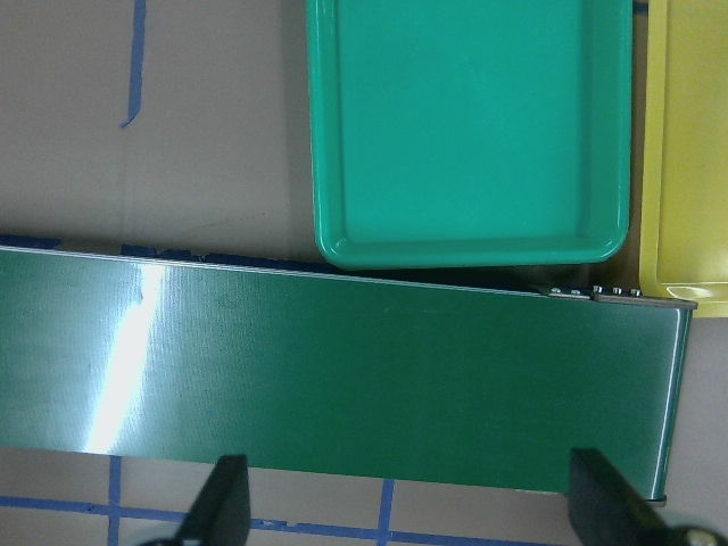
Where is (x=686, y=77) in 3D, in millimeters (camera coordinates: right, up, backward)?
(262, 160, -430)

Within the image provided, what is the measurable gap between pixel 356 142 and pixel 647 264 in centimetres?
25.5

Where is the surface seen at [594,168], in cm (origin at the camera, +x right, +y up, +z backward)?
(18.8, 8.6, -43.7)

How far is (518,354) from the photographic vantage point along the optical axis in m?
0.393

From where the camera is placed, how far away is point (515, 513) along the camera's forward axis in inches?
18.86

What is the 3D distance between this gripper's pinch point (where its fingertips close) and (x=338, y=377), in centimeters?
23.8

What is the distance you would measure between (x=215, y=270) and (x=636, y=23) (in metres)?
0.383

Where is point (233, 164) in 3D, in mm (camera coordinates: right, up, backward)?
(-111, 91, -445)

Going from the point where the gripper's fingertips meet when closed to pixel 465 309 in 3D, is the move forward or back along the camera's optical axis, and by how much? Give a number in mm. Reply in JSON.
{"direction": "forward", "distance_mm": 228}

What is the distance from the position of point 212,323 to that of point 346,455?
0.466ft

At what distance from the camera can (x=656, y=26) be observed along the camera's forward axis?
0.404 meters

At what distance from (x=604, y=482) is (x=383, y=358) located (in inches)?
10.76

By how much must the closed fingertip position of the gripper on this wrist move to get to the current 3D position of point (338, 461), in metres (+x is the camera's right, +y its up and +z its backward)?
(-0.033, -0.086, -0.243)

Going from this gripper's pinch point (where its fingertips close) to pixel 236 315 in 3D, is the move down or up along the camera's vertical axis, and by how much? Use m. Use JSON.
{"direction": "up", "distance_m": 0.026}

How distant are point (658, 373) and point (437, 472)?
0.181 m

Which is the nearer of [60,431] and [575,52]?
[60,431]

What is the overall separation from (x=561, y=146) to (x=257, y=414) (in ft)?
1.068

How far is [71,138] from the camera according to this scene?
0.443 meters

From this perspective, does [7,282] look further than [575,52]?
No

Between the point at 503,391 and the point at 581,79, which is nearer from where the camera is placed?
the point at 503,391

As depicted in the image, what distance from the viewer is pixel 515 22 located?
0.428 meters

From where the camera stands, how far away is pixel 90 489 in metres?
0.478

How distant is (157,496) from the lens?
1.568ft

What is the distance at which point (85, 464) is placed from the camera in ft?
1.558

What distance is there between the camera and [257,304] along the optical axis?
15.28 inches
